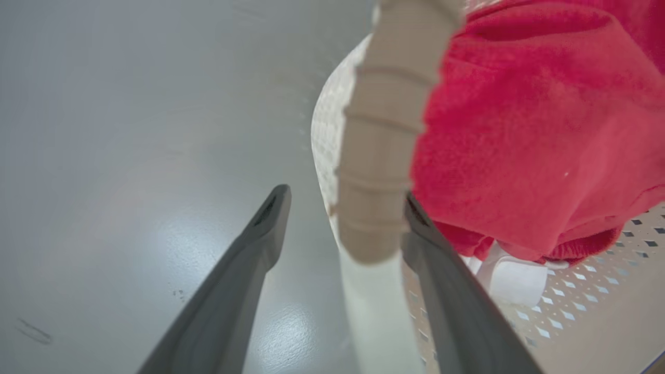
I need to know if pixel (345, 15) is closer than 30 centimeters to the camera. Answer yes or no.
Yes.
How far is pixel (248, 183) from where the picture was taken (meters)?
0.176 meters.
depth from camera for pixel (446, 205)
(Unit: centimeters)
12.5 centimeters.
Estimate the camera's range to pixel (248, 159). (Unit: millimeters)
171 millimeters.
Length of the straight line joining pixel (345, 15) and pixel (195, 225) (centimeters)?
17.1 centimeters.
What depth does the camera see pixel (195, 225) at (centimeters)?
17.6 centimeters.
